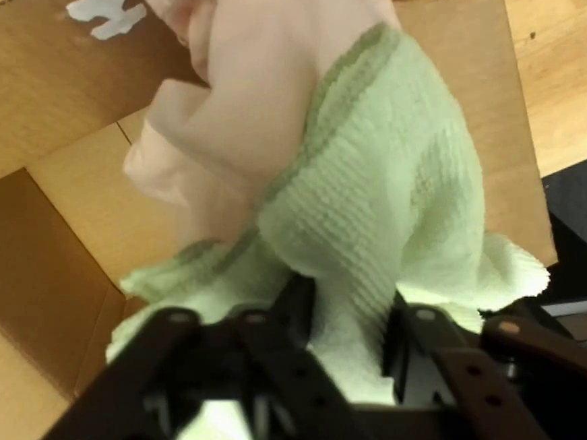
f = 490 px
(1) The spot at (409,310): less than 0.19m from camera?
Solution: yes
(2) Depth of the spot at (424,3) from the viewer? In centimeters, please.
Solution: about 24.4cm
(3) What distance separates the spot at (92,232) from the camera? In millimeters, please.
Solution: about 518mm
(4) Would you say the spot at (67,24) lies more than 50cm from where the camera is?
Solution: no
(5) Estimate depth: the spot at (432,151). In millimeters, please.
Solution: about 150mm
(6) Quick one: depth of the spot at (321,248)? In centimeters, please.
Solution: about 14.0cm
